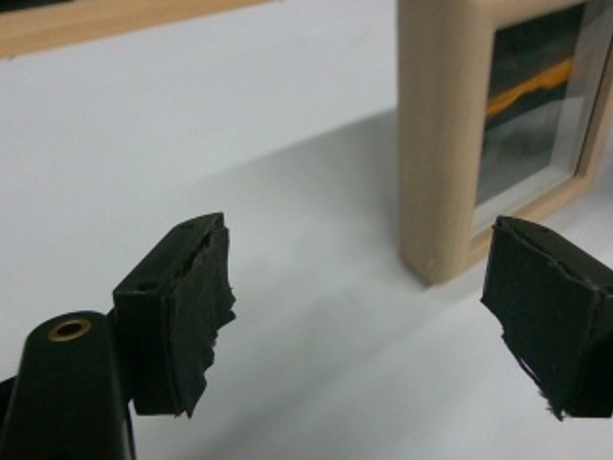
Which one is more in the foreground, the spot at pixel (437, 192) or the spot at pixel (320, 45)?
the spot at pixel (437, 192)
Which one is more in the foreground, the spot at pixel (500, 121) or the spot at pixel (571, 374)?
the spot at pixel (571, 374)
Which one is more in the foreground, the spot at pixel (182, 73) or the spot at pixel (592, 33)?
the spot at pixel (592, 33)
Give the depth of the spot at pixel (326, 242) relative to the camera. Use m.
0.209 meters
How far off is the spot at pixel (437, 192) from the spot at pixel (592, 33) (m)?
0.096 meters
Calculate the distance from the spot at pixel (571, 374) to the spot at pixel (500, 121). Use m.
0.125 meters
